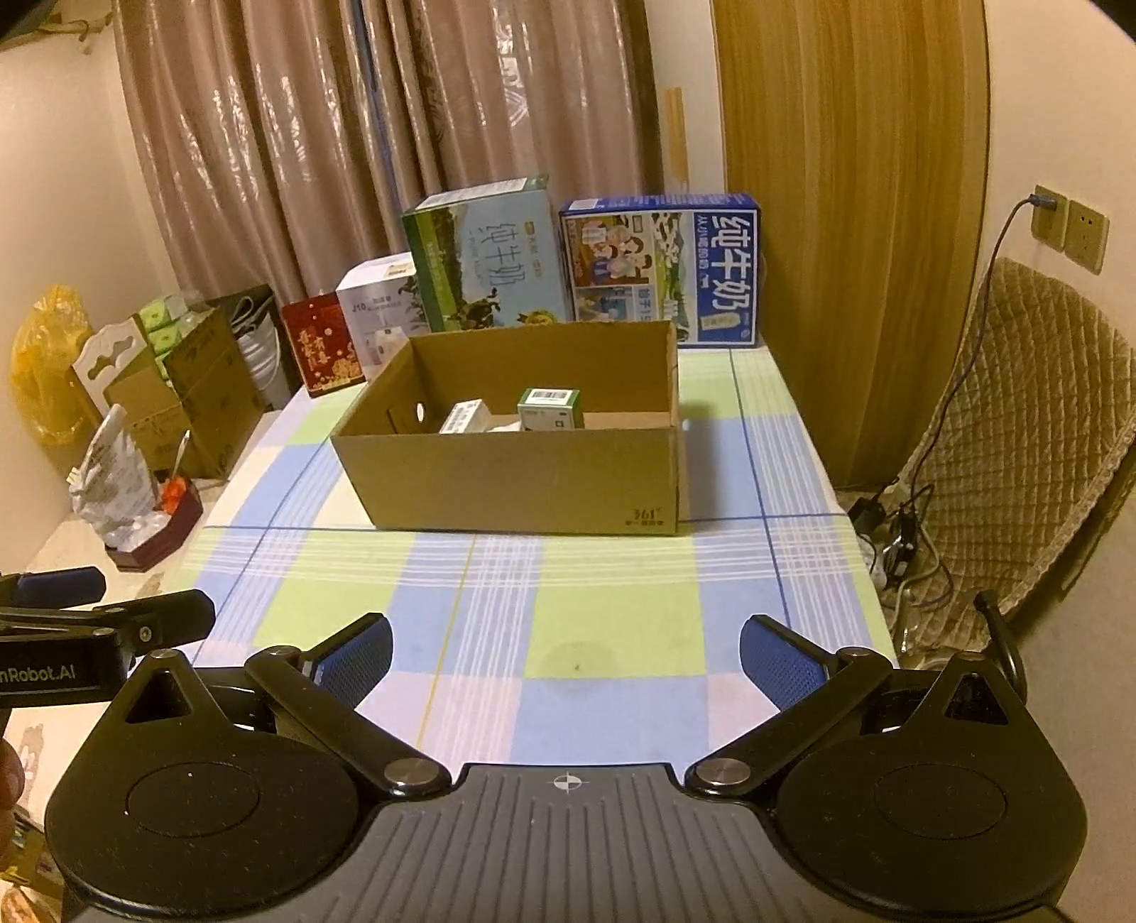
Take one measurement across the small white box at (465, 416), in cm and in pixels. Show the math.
Physical size ≈ 5.3 cm
Opposite edges: (446, 418), (493, 415)
Size in pixels = √((493 - 446)² + (418 - 415)²) = 47 px
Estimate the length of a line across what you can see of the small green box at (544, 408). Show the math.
Physical size ≈ 6.1 cm
Opposite edges: (518, 410), (580, 407)
Size in pixels = √((580 - 518)² + (410 - 407)²) = 62 px
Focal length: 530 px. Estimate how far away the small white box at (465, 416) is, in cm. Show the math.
Distance from the camera = focal length × physical size / size in pixels = 530 × 5.3 / 47 = 59.8 cm
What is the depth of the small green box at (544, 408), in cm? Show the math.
Distance from the camera = focal length × physical size / size in pixels = 530 × 6.1 / 62 = 52.1 cm
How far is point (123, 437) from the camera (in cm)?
97.2
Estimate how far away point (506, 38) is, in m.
1.054
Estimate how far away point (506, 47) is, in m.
1.073
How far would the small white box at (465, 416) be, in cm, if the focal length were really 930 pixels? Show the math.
Distance from the camera = focal length × physical size / size in pixels = 930 × 5.3 / 47 = 104.9 cm
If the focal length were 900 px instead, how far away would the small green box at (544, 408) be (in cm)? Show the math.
Distance from the camera = focal length × physical size / size in pixels = 900 × 6.1 / 62 = 88.5 cm
